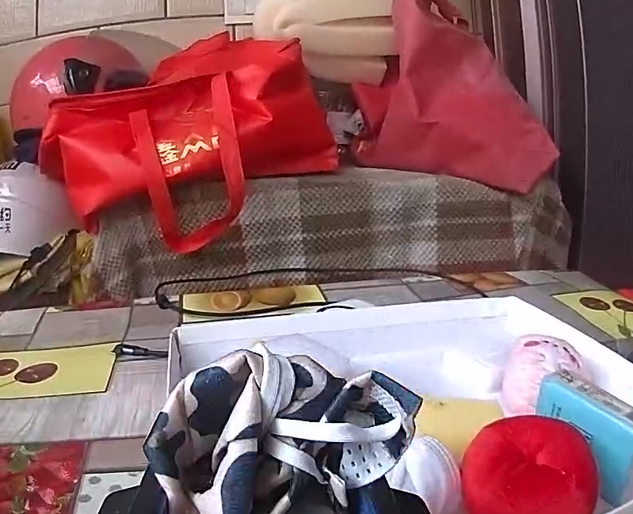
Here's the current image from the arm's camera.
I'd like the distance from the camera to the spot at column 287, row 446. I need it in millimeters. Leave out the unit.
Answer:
95
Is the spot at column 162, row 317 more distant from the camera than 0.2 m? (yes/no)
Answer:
Yes.
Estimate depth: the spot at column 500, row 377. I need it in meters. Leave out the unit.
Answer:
0.350
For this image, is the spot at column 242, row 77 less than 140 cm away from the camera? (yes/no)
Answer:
Yes.
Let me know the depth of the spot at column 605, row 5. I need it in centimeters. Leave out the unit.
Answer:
67.3
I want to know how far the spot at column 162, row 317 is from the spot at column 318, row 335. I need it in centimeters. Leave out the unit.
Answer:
19.9
